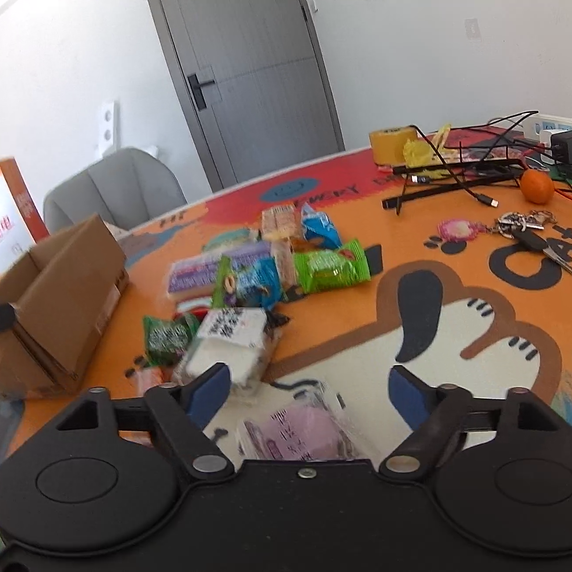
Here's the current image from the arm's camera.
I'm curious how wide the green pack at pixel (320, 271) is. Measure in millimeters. 31 mm
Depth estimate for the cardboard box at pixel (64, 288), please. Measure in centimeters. 24.6 cm
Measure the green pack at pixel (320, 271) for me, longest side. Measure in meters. 0.056 m
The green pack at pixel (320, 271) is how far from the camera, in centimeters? 25.5 cm
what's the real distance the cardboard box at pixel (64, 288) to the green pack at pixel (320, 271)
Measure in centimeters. 23.8 cm
